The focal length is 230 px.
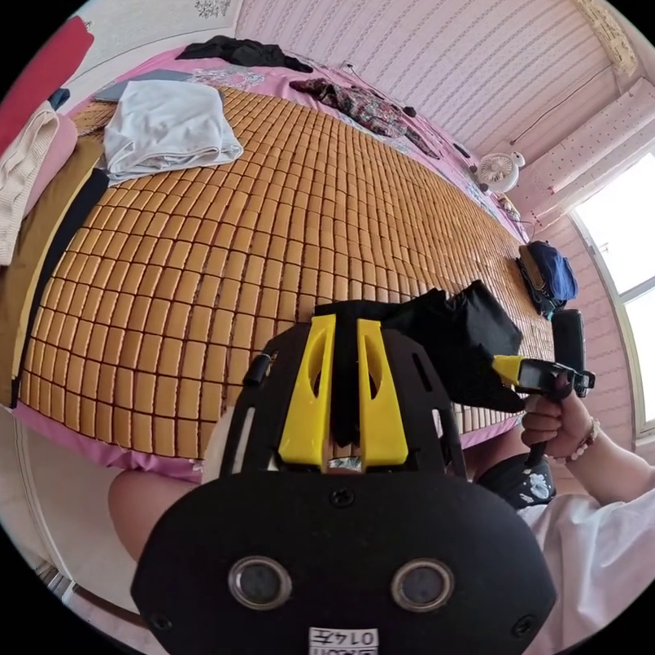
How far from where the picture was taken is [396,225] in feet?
1.326

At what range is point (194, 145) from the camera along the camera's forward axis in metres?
0.226

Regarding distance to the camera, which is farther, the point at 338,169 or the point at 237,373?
the point at 338,169

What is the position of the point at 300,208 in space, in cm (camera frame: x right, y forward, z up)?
(-4.4, 32.0, 17.9)

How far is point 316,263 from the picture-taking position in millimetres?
289

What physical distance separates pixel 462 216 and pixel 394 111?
58.3 centimetres

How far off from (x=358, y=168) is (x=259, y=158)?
222mm

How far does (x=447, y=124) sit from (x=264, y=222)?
1.851 metres

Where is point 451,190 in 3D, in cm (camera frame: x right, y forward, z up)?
(41.8, 62.6, 47.2)

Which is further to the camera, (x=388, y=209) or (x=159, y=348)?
(x=388, y=209)

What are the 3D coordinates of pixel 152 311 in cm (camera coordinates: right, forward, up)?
(-17.9, 19.6, 1.4)

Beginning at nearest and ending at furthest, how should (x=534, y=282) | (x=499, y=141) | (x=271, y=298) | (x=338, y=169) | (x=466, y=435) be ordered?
(x=271, y=298)
(x=466, y=435)
(x=338, y=169)
(x=534, y=282)
(x=499, y=141)

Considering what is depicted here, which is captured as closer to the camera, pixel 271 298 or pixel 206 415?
pixel 206 415

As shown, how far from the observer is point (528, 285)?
638mm

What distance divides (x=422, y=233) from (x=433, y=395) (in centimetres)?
45.7

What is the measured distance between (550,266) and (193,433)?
1.016 meters

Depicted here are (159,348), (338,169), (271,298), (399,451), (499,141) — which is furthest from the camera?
(499,141)

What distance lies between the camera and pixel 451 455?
58mm

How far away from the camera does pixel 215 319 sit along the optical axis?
0.726ft

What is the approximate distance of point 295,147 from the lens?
36.8 centimetres

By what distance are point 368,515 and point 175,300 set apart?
245mm

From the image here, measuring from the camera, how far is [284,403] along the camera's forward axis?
7.7 cm

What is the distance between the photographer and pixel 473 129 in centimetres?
108.9
